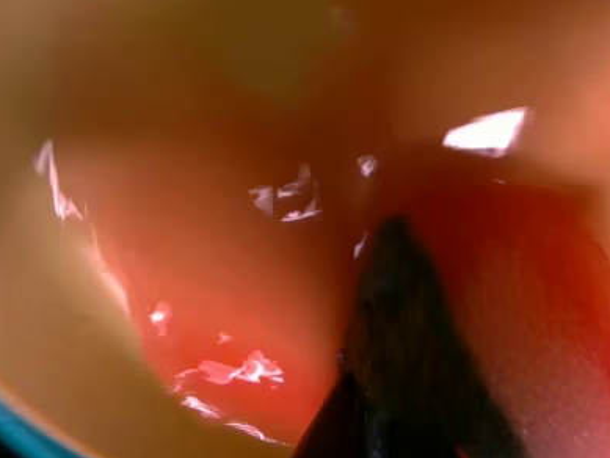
Range to the spot at pixel [493, 306]? Give it in centimetres. Just the number.
=> 8.0
Roughly how far is the spot at pixel [449, 225] from the spot at pixel [499, 217] in the actual scene? Give it in centimetres. Just the number.
=> 0.9
I want to know how far the spot at pixel [438, 341] is from the camera. Give it in centimetres. Just the number.
=> 8.0
